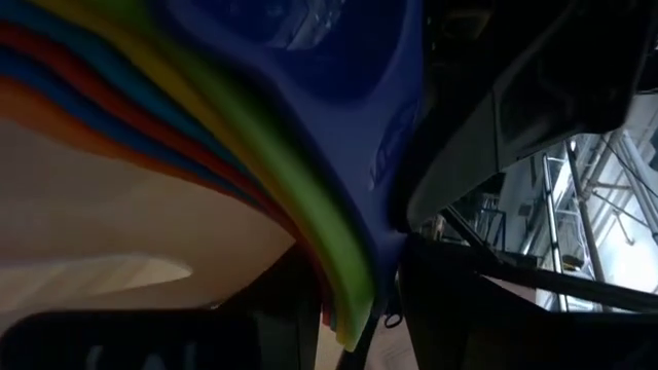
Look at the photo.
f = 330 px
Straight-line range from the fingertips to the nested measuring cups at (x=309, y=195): 42 mm.
